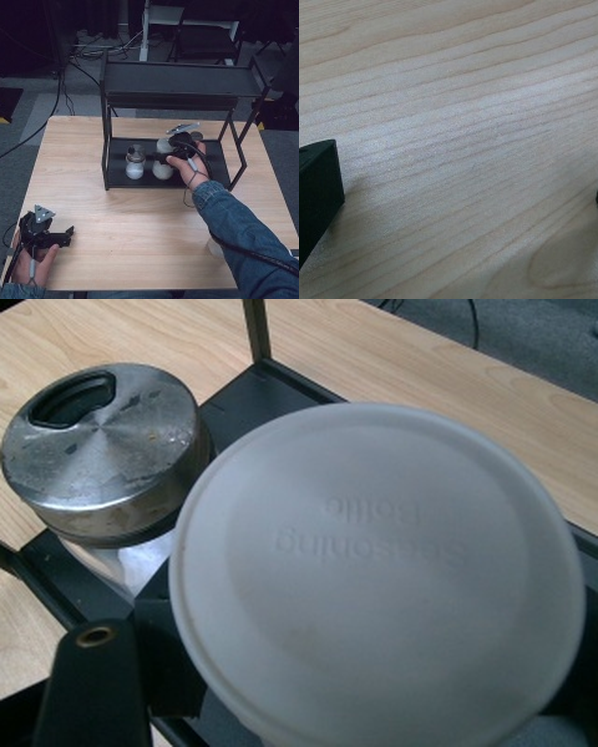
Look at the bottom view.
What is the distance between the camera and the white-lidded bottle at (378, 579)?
roughly 6.8 cm
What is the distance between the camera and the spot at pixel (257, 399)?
roughly 26.5 cm
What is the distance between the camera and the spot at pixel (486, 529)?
roughly 7.3 cm
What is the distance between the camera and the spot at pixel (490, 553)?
roughly 7.0 cm
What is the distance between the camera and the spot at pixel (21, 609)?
roughly 21.1 cm
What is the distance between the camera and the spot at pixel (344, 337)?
roughly 31.3 cm
